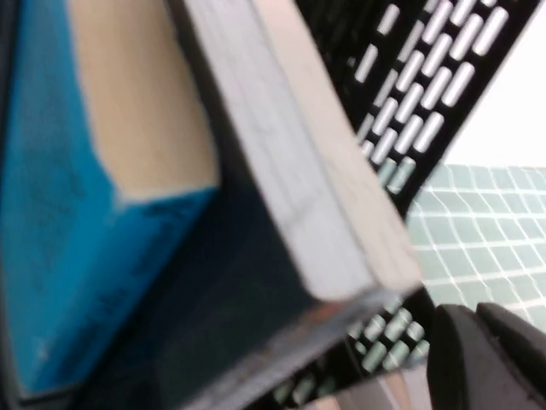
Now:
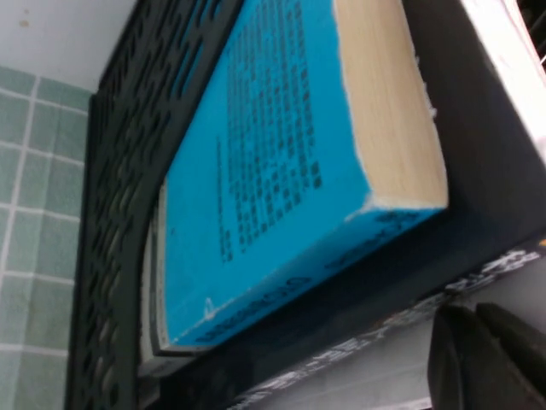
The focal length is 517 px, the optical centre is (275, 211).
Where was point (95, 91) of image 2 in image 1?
out of view
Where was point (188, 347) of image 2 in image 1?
[50, 389]
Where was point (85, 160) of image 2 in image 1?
out of view
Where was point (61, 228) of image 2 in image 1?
out of view
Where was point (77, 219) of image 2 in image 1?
out of view
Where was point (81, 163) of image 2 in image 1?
out of view
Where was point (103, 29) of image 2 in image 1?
out of view
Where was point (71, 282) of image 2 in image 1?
out of view
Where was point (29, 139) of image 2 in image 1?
out of view
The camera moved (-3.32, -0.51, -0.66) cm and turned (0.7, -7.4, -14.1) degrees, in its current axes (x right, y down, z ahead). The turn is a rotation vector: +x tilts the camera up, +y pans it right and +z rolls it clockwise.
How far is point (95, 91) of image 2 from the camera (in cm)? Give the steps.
In image 1: out of view, so can't triangulate
Depth ≈ 40.2 cm
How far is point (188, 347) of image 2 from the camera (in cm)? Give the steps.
In image 1: (50, 389)
Lens distortion: small
With the camera's turn undone = (50, 389) rotated by (-0.7, 7.4, 14.1) degrees = (89, 337)
Shift in x = 89 - 188 = -99 px
Pixels from centre = 89 - 275 = -186 px
Depth = (focal length · move right - pixels from centre · move ahead) / shift = (517 · (-3.32) - (-186) · (-0.66)) / (-99) = (-1716.44 - 122.76) / (-99) = -1839.2 / (-99) = 18.6 cm
